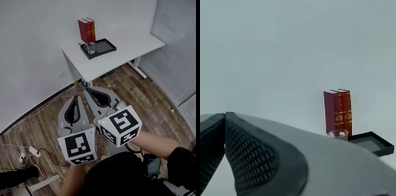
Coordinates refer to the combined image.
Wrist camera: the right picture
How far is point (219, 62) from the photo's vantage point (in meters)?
0.88

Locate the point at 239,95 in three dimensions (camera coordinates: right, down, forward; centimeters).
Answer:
(-37.1, -0.4, 93.2)

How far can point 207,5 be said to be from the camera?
31.02 inches

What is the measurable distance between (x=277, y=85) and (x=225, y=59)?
15.45 inches

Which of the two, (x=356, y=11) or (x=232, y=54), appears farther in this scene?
(x=356, y=11)

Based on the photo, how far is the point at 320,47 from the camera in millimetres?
980

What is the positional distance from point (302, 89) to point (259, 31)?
0.48 m

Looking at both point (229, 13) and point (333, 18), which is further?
point (333, 18)

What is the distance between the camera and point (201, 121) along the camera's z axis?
9.2 centimetres

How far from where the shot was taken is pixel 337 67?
1.01 meters

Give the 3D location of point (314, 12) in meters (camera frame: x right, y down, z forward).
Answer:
(0.155, -0.566, 0.944)

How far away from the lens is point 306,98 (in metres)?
1.01

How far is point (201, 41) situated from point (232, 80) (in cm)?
38.5

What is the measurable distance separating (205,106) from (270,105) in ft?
1.49

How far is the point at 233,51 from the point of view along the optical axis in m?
0.88

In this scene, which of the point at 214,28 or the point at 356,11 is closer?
the point at 214,28

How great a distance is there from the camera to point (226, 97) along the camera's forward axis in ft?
3.02
